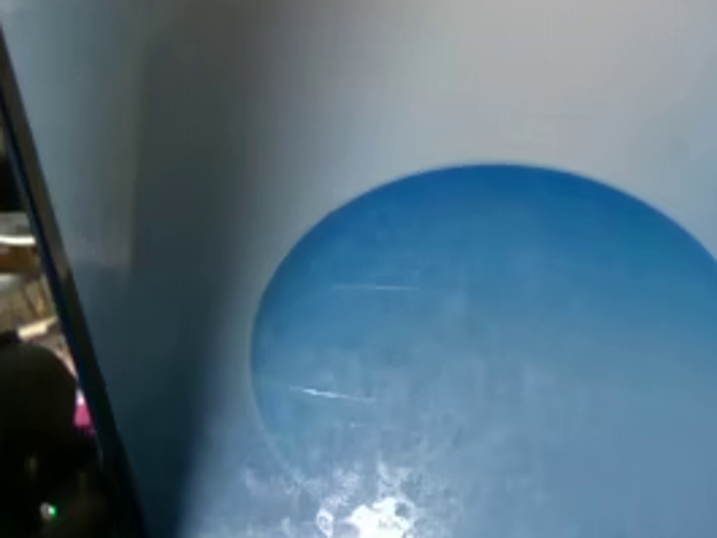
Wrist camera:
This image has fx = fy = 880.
camera range to pixel (545, 182) - 2.7in
pixel (55, 442) depth estimate - 19.1in
direct distance pixel (645, 490)–pixel (610, 123) - 1.4in
distance from camera to pixel (155, 95) - 2.9in
pixel (412, 136) observed depth - 2.7in
depth reading for pixel (645, 490) - 3.2in
pixel (190, 209) depth from viewpoint - 3.0in
